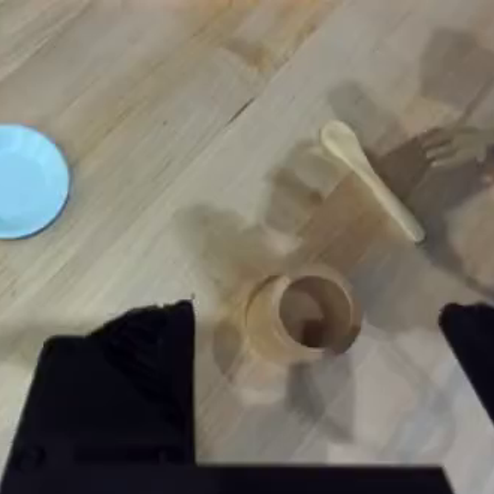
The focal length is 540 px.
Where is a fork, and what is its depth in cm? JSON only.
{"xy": [457, 144], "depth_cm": 35.9}
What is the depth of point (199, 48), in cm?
41.0
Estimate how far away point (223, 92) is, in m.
0.406
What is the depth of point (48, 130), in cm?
38.1
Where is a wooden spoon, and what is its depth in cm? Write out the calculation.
Pixel: (337, 136)
Endpoints: (325, 125), (421, 227)
Span in the image = √((421 - 325)² + (227 - 125)²) = 140 px
Real span ≈ 10.4 cm
Depth = focal length · real span / span in the image = 540 · 10.4 / 140 = 40.1 cm
